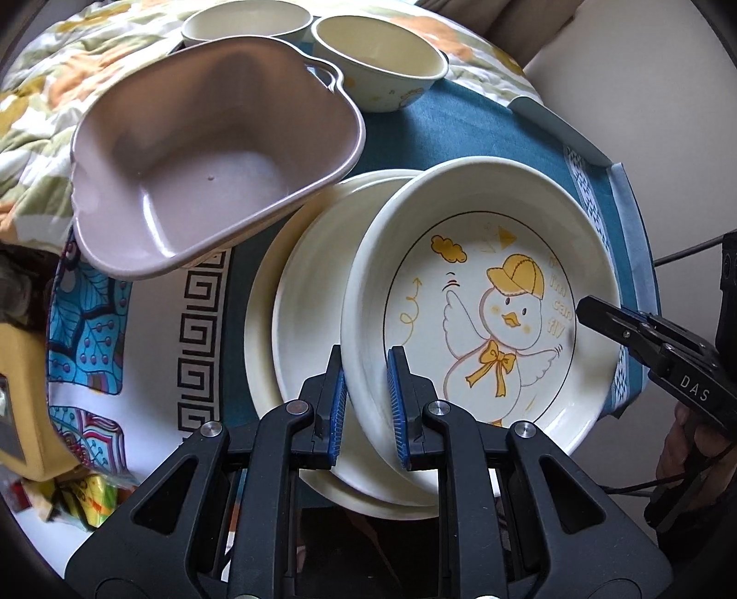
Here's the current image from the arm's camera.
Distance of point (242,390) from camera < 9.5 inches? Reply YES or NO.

YES

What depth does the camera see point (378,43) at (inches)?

Around 7.5 inches

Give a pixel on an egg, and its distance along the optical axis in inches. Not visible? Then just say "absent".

absent

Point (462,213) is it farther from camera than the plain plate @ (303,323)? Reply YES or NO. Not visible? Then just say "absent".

YES

